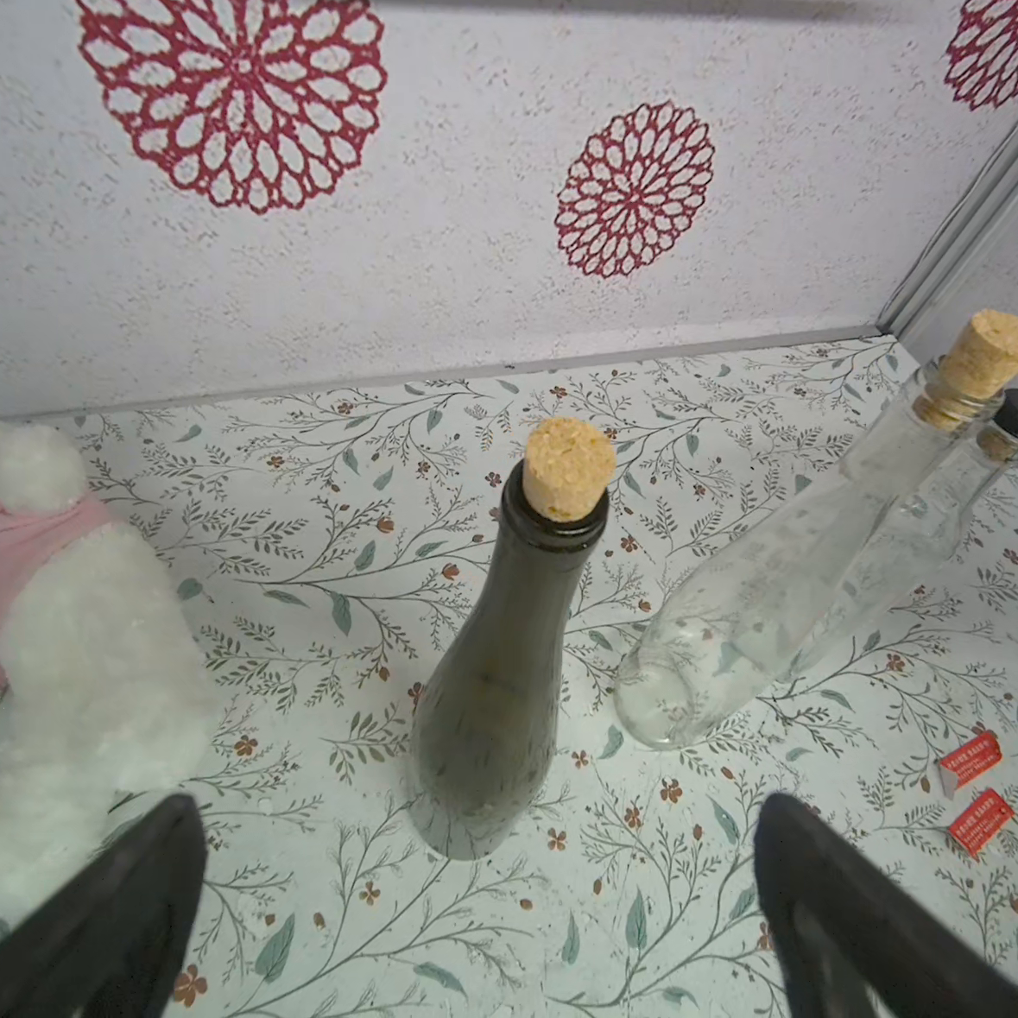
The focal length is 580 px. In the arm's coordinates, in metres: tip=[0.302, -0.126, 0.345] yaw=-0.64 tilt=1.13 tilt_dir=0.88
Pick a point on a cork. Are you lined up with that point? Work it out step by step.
Cork: pixel (570, 454)
Where the gripper would land if lowered straight down: (432, 933)
Error right in the image ≈ 0.019 m
Error up in the image ≈ 0.074 m
Image right, in the arm's axes = (cos(yaw), sin(yaw)) = (cos(-0.64), sin(-0.64)) = (0.802, -0.597)
Image up, in the arm's axes = (-sin(yaw), cos(yaw)) = (0.597, 0.802)
Move = error right · image right + error up · image up = 0.019 · (0.802, -0.597) + 0.074 · (0.597, 0.802) = (0.059, 0.048) m
Goal = tip + move = (0.302, -0.126) + (0.059, 0.048) = (0.361, -0.078) m
Length of the move = √(0.059² + 0.048²) = 0.076 m
Lined up (within 0.02 m)? 0.076 ≥ 0.02, so no
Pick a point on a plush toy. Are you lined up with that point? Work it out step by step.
Plush toy: pixel (47, 591)
Where the gripper would land if lowered straight down: (432, 933)
Error right in the image ≈ -0.245 m
Error up in the image ≈ 0.155 m
Image right, in the arm's axes = (cos(yaw), sin(yaw)) = (cos(-0.64), sin(-0.64)) = (0.802, -0.597)
Image up, in the arm's axes = (-sin(yaw), cos(yaw)) = (0.597, 0.802)
Move = error right · image right + error up · image up = -0.245 · (0.802, -0.597) + 0.155 · (0.597, 0.802) = (-0.104, 0.271) m
Goal = tip + move = (0.302, -0.126) + (-0.104, 0.271) = (0.198, 0.145) m
Length of the move = √((-0.104)² + 0.271²) = 0.290 m
Lined up (within 0.02 m)? 0.290 ≥ 0.02, so no
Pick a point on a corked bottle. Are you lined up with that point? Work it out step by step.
Corked bottle: pixel (726, 635)
Where the gripper would land if lowered straight down: (432, 933)
Error right in the image ≈ 0.154 m
Error up in the image ≈ 0.122 m
Image right, in the arm's axes = (cos(yaw), sin(yaw)) = (cos(-0.64), sin(-0.64)) = (0.802, -0.597)
Image up, in the arm's axes = (-sin(yaw), cos(yaw)) = (0.597, 0.802)
Move = error right · image right + error up · image up = 0.154 · (0.802, -0.597) + 0.122 · (0.597, 0.802) = (0.196, 0.006) m
Goal = tip + move = (0.302, -0.126) + (0.196, 0.006) = (0.498, -0.120) m
Length of the move = √(0.196² + 0.006²) = 0.196 m
Lined up (within 0.02 m)? 0.196 ≥ 0.02, so no
